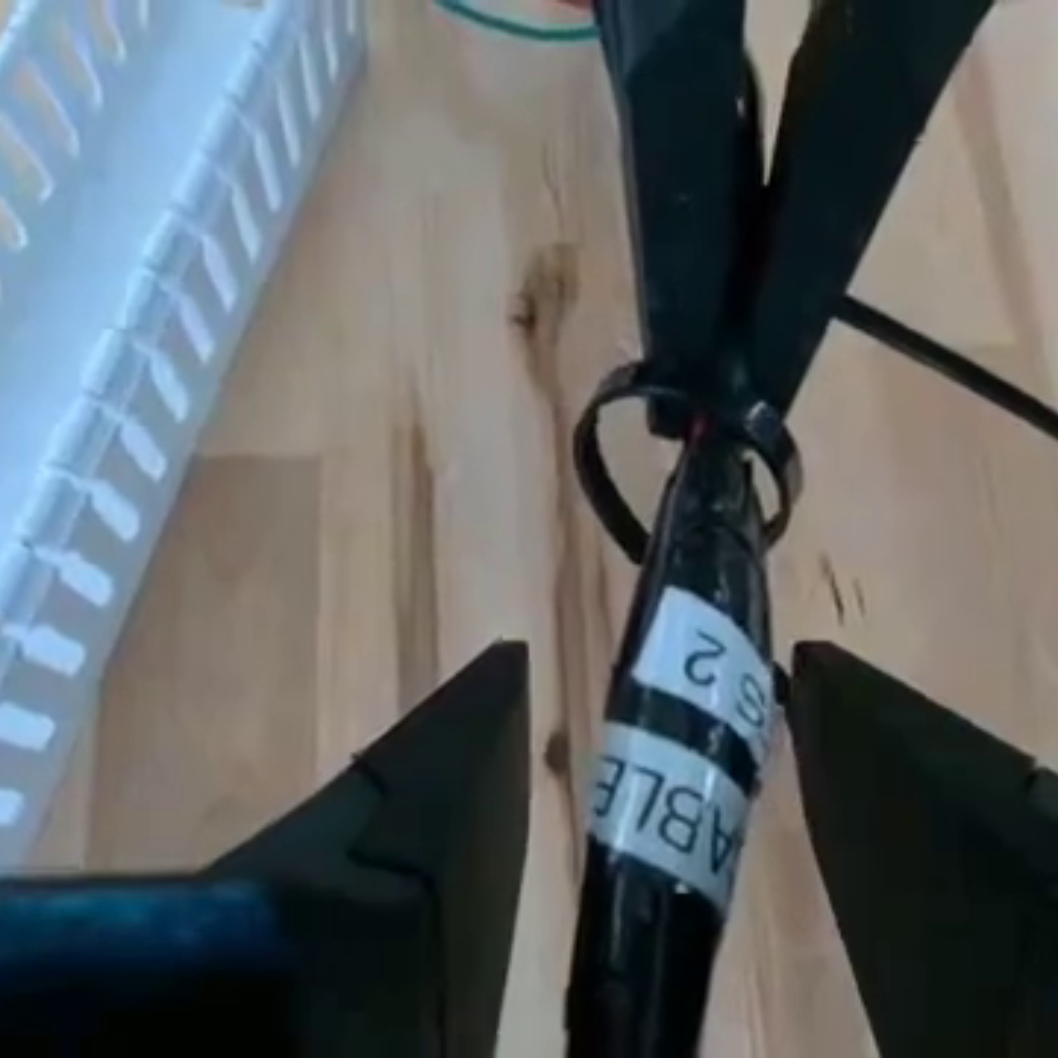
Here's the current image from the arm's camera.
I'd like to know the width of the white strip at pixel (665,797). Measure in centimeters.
The white strip at pixel (665,797): about 1.3 cm.

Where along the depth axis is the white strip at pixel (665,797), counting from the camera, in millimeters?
Approximately 74 mm.

